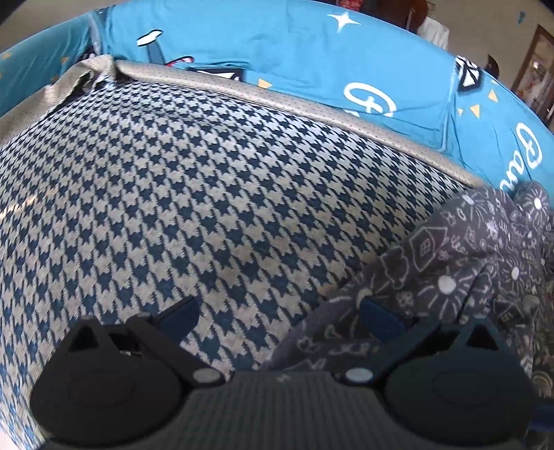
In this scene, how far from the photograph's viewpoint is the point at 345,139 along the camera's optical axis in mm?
306

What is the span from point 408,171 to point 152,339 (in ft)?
1.055

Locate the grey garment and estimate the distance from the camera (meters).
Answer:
[461,249], 0.209 meters

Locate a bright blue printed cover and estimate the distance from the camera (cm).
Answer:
(312, 62), 30.8 cm

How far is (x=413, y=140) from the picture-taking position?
0.322 m

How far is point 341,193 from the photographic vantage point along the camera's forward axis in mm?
249

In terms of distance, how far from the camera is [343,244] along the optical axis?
21.7 cm

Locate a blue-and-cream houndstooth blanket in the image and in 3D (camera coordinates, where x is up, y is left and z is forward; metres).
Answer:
[180,194], at (0.041, 0.092, 0.219)

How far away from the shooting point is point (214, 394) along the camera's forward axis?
5.1 centimetres

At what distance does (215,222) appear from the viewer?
20.9cm

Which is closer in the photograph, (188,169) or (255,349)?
(255,349)

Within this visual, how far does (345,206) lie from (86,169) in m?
0.279

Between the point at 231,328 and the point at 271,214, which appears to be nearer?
the point at 231,328

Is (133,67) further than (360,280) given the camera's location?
Yes

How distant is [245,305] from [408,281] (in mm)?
129

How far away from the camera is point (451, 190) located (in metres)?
0.293

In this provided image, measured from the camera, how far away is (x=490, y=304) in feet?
0.561

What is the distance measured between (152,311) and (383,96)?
37.8 centimetres

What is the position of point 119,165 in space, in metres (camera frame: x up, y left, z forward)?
(0.078, 0.173, 0.227)

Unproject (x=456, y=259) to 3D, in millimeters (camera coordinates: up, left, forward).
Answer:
(-19, -163, 202)
